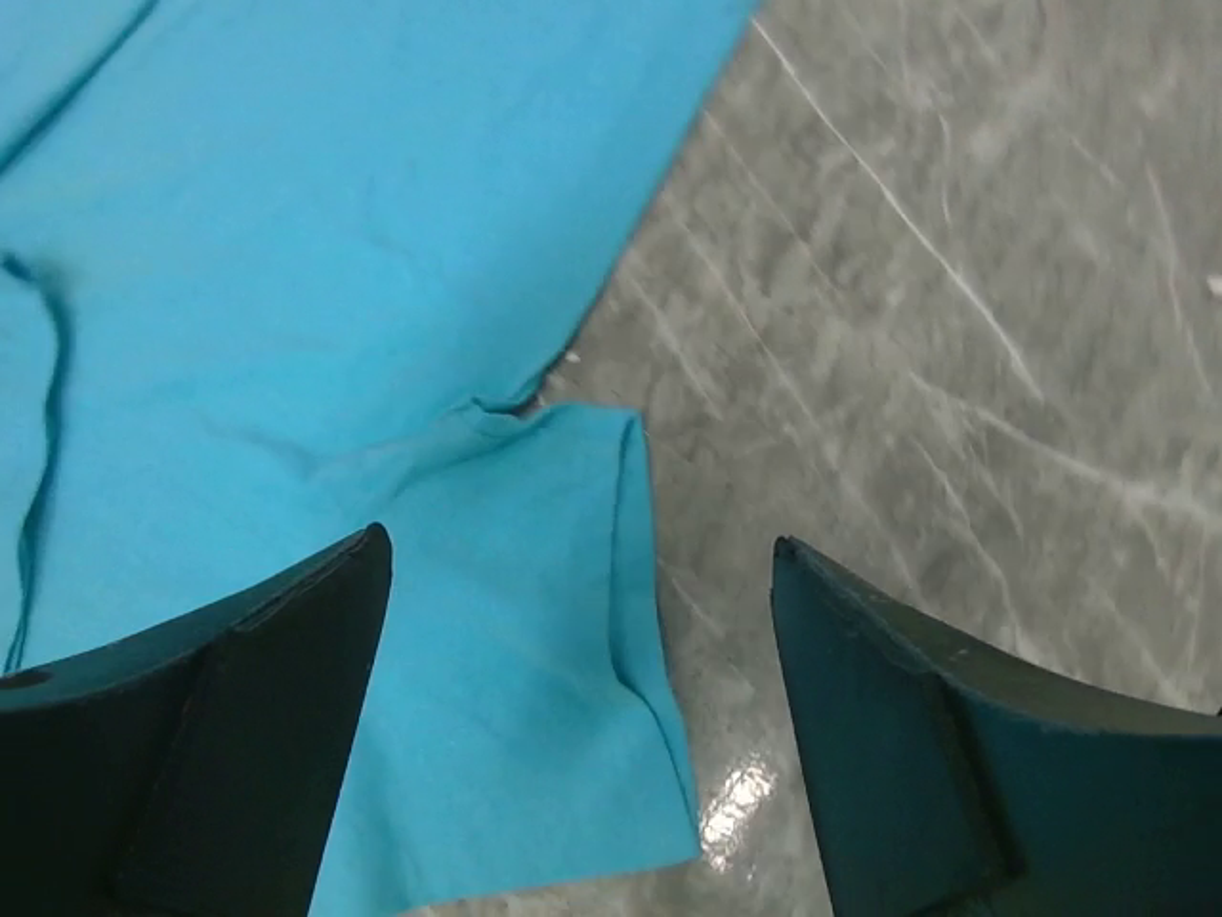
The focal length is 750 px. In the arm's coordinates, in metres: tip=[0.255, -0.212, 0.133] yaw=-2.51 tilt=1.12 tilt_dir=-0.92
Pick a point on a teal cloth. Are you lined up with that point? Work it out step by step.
Teal cloth: at (312, 234)
Spot straight below the gripper: (607, 591)
Gap right in the image ≈ -0.118 m
Gap up in the image ≈ 0.137 m
Image right, in the arm's axes = (cos(yaw), sin(yaw)) = (cos(-2.51), sin(-2.51)) = (-0.807, -0.590)
Image up, in the arm's axes = (-sin(yaw), cos(yaw)) = (0.590, -0.807)
Move = gap right × image right + gap up × image up = -0.118 × (-0.807, -0.590) + 0.137 × (0.590, -0.807) = (0.176, -0.041) m
New position = tip + move = (0.255, -0.212) + (0.176, -0.041) = (0.431, -0.253) m
Length of the move = √(0.176² + (-0.041)²) = 0.181 m
Lined up (within 0.02 m)? 0.181 ≥ 0.02, so no
